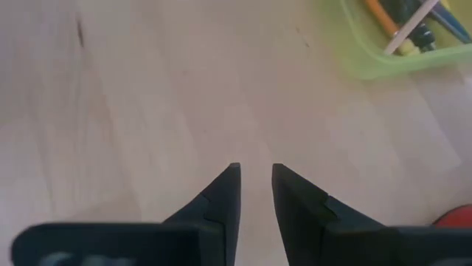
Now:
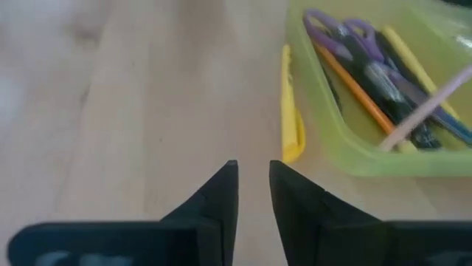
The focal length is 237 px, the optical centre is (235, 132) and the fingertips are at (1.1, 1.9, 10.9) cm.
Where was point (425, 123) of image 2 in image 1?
[424, 19]
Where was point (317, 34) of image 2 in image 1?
out of view
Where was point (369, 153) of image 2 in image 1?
[379, 58]
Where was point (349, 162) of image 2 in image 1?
[360, 67]
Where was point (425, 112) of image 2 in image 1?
[426, 12]
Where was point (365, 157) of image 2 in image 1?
[375, 62]
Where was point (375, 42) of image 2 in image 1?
out of view
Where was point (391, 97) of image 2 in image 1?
out of view
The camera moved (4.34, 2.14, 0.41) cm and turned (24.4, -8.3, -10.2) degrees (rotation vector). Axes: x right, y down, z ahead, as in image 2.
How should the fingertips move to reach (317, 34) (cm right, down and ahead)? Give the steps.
Match in image 1: out of view, so can't triangulate
Depth by eye: about 23.5 cm
Right of the camera = (x - centre x) * depth / focal length = (317 - 235) * 23.5 / 237 = 8.1 cm
Down from the camera = (y - centre y) * depth / focal length = (34 - 132) * 23.5 / 237 = -9.7 cm
Offset = (right, down, depth) - fingertips = (8.1, -9.7, 23.5) - (1.1, 1.9, 10.9) = (7.0, -11.6, 12.6) cm
Is that point where the fingertips would close? no
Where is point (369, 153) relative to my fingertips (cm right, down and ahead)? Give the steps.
Match in image 1: (379, 58)
Lens distortion: small
Corrected for the turn = (379, 58) rotated by (-24.4, 8.3, 10.2) degrees = (431, 191)
Parallax in x = 431 - 369 = 62 px
Pixels from centre = 431 - 235 = 196 px
Depth = (focal length * move right - pixels from centre * move ahead) / parallax = (237 * 4.34 - 196 * 0.41) / 62 = (1028.58 - 80.36) / 62 = 948.22 / 62 = 15.3 cm
Right of the camera = (x - centre x) * depth / focal length = (369 - 235) * 15.3 / 237 = 8.7 cm
Down from the camera = (y - centre y) * depth / focal length = (153 - 132) * 15.3 / 237 = 1.4 cm
Offset = (right, down, depth) - fingertips = (8.7, 1.4, 15.3) - (1.1, 1.9, 10.9) = (7.6, -0.5, 4.4) cm
Is that point where the fingertips would close? no
